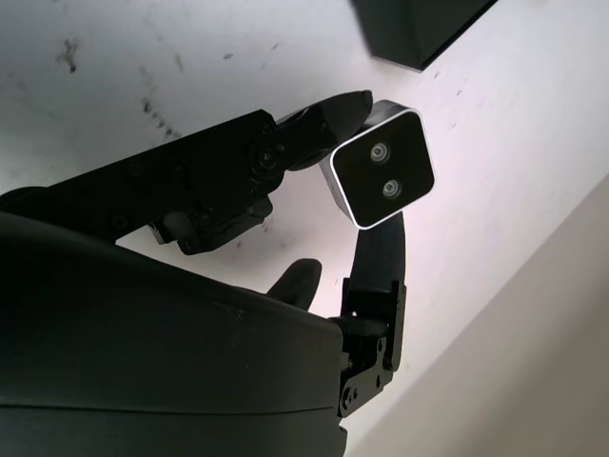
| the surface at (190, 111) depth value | 16.8 cm |
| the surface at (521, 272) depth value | 68.2 cm |
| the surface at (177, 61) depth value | 15.3 cm |
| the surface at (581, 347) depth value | 66.0 cm |
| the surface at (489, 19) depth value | 24.4 cm |
